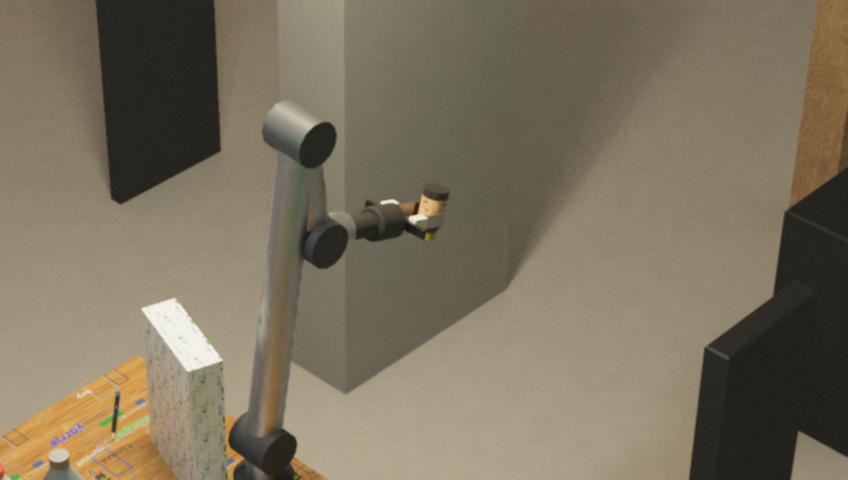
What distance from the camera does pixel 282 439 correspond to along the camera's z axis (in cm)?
356.6

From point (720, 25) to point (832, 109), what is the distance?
45.21 inches

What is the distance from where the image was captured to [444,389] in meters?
4.94

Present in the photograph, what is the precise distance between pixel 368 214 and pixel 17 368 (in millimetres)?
1695

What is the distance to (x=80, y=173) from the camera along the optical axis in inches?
221.30

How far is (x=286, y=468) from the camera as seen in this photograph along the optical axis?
11.973 feet

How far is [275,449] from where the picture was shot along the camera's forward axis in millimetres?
3564

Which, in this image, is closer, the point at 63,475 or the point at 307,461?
the point at 63,475

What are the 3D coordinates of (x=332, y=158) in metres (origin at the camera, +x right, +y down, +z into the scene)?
(-0.191, -0.170, 4.575)

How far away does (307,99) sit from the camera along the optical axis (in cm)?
454.9

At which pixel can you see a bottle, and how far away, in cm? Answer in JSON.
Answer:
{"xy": [433, 204], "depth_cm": 363.6}

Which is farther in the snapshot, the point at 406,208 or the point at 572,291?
the point at 572,291

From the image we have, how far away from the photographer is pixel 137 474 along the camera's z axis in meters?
3.68

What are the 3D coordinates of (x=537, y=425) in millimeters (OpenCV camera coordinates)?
(251, 410, 4844)

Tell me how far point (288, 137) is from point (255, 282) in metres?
1.99

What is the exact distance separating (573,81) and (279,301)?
2.72 metres

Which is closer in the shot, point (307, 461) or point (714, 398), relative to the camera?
point (714, 398)

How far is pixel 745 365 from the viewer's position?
4025 millimetres
